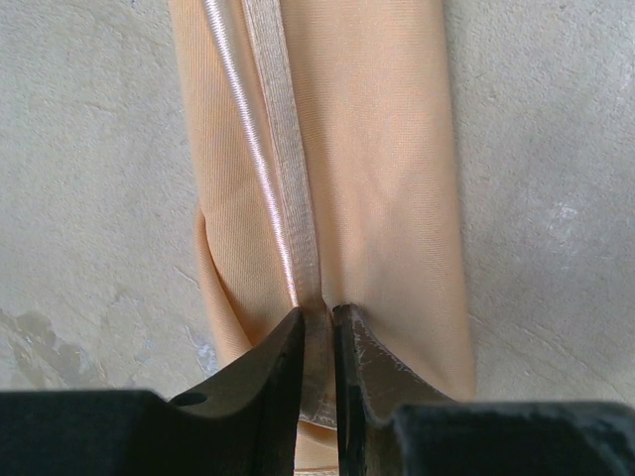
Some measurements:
From the lens, the cloth at pixel (367, 52) is about 0.118 meters away.
The lateral offset of the cloth at pixel (367, 52) from the gripper fingertips is 0.013 meters right.
